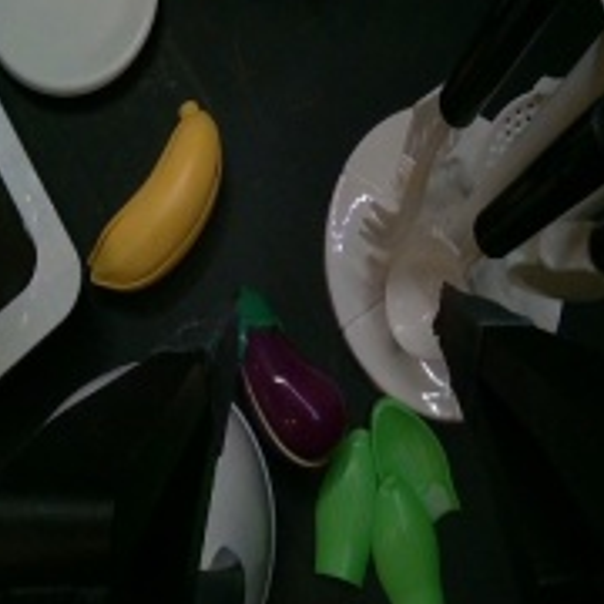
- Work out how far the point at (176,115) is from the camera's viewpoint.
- Roughly 12.0 in.
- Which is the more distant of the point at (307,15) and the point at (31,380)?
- The point at (307,15) is further away.
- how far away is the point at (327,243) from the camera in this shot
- 11.6 in or so.
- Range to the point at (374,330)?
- About 11.3 in from the camera.
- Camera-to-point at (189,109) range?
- The camera is 11.6 in from the point at (189,109).
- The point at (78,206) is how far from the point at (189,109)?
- About 2.9 in, straight-line.
